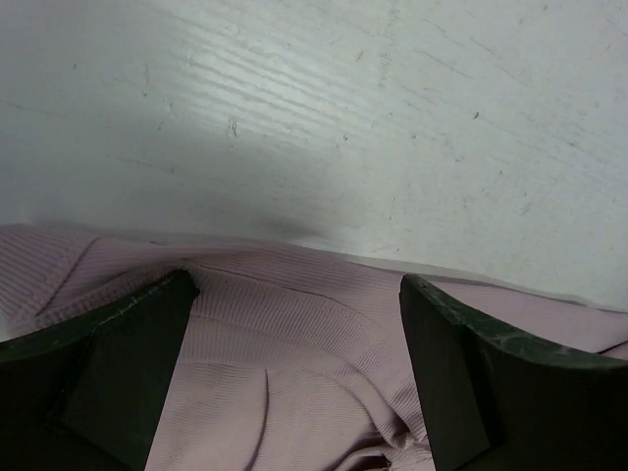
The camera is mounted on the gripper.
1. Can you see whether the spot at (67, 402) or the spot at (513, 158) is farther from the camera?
spot at (513, 158)
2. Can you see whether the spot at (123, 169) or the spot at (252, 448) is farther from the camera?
spot at (252, 448)
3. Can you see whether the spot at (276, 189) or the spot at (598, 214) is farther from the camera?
spot at (598, 214)
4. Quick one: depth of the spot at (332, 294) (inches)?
6.9
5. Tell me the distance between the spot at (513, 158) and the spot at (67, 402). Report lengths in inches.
8.2
